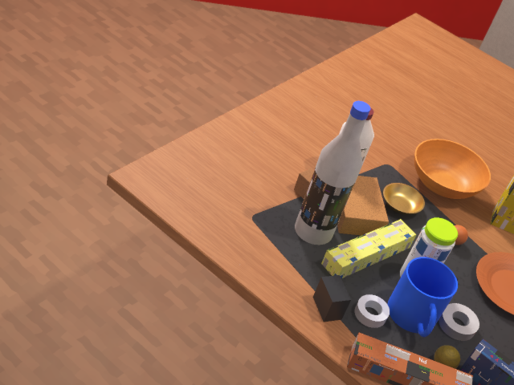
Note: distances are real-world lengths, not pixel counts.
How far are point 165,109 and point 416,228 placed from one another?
1.818m

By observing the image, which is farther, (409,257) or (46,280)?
(46,280)

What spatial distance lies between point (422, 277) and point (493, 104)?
2.482 ft

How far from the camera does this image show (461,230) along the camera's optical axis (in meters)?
1.452

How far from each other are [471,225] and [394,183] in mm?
180

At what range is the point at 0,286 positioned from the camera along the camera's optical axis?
229.0cm

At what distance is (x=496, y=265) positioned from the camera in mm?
1445

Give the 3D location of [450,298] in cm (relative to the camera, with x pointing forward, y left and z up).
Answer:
(123.9, -32.4, -17.9)

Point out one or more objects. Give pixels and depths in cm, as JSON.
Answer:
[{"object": "block", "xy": [332, 298], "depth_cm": 123.0}, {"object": "box", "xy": [364, 208], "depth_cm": 142.7}]

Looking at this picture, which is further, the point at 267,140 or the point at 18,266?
the point at 18,266

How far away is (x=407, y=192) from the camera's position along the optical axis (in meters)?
1.544

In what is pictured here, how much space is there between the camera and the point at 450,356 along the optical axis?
1215 millimetres

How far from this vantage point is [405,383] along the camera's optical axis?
1187mm

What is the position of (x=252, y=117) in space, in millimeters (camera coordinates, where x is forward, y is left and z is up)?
(1639, 10, 167)

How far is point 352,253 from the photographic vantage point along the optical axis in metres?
1.341

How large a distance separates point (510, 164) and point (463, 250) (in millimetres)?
360

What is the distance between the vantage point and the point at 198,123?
3088mm

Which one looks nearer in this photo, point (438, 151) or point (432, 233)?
point (432, 233)
